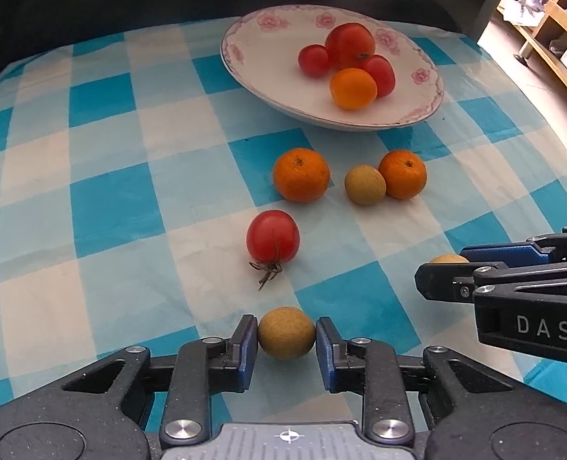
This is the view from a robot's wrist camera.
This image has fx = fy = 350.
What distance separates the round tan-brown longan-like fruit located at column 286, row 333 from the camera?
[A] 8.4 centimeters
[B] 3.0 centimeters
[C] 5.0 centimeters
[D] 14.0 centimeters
D
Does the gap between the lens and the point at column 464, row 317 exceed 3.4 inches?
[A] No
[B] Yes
B
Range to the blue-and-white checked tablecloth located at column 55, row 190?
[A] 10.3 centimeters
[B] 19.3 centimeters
B
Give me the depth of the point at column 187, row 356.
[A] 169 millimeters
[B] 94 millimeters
B
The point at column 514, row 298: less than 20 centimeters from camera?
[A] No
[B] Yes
B
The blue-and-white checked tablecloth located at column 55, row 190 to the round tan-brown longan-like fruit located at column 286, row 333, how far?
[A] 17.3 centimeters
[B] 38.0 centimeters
A
